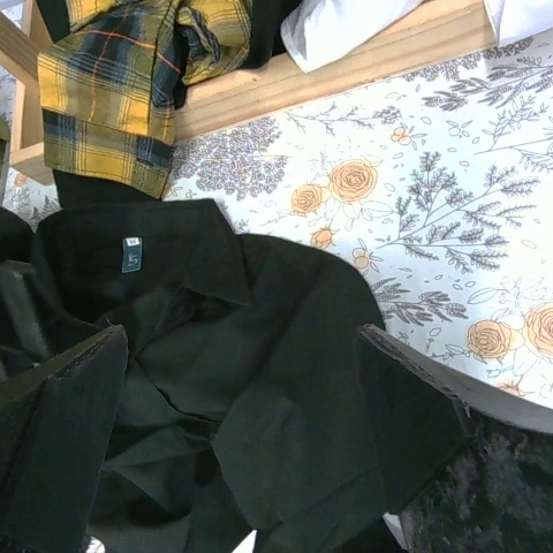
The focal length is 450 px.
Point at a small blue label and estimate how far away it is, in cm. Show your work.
Location: (131, 244)
Endpoints: (132, 237), (132, 271)
Apparent span = 271 - 237 = 34 px
Real span ≈ 3.0 cm
Depth = focal length · real span / apparent span = 450 · 3.0 / 34 = 39.7 cm
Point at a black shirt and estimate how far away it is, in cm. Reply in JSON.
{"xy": [242, 432], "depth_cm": 28.5}
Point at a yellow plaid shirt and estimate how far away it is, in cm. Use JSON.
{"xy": [108, 77], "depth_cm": 36.8}
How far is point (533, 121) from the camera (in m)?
0.330
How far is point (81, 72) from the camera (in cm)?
36.9
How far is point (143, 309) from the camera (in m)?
0.309
